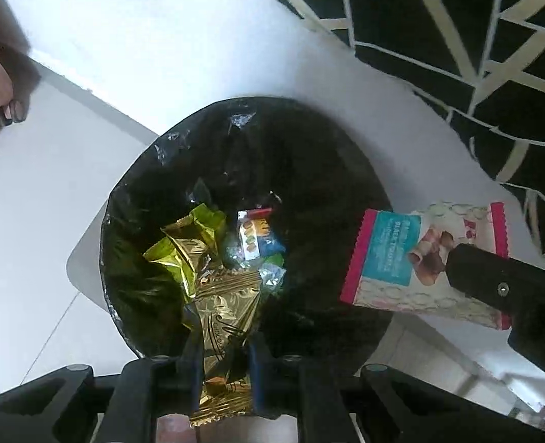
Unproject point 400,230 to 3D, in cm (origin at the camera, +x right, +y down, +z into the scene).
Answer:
(6.3, 0.4, 18.1)

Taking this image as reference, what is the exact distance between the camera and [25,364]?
2.005ft

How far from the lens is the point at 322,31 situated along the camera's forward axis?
0.806ft

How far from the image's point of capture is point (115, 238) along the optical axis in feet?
1.114

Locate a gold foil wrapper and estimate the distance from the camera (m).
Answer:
(224,331), 0.141 m

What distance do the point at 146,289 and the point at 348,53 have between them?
30.4 cm

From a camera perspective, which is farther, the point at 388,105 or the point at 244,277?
the point at 388,105

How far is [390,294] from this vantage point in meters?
0.171

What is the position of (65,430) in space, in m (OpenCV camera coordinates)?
(-0.042, 0.043, 0.061)

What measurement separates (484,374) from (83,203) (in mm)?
997

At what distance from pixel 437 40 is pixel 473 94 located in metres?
0.044

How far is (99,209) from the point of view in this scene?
2.313ft

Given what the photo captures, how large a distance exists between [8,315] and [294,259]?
0.587 metres

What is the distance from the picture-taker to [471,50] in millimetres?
189

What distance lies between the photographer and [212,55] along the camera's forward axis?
400mm

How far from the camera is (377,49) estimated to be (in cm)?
23.5

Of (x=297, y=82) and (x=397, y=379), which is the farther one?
(x=297, y=82)

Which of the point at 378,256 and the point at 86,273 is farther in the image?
the point at 86,273

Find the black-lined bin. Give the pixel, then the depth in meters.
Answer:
(283, 143), 0.424 meters
